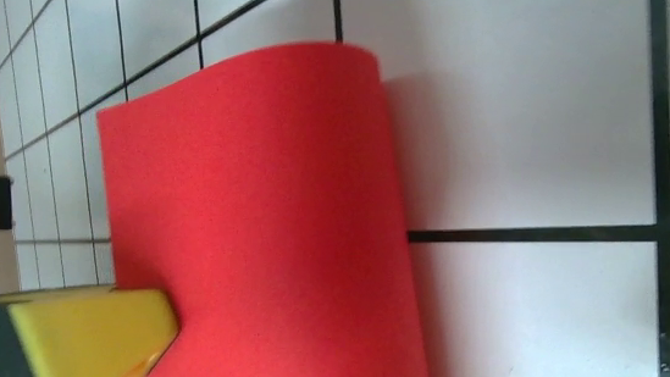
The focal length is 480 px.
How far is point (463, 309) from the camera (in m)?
0.146
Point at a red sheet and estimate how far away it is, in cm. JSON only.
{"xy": [254, 194], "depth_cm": 13.3}
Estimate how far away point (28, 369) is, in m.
0.126
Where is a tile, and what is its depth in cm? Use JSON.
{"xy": [533, 326], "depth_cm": 13.1}
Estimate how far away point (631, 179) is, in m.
0.111
